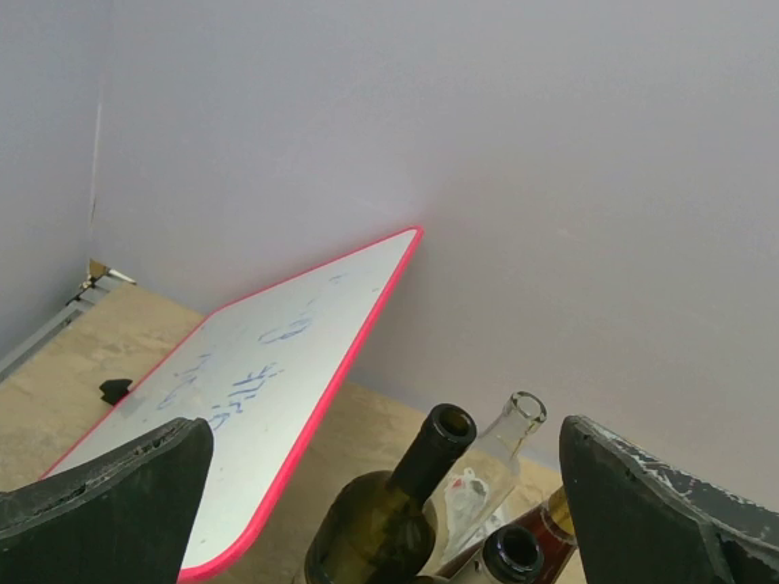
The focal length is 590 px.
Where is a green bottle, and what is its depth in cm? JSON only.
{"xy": [369, 549], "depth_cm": 36.6}
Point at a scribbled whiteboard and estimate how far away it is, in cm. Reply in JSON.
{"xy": [250, 376], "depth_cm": 44.4}
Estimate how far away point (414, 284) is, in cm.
64.8
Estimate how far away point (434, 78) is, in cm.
52.2
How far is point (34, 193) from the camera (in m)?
0.56
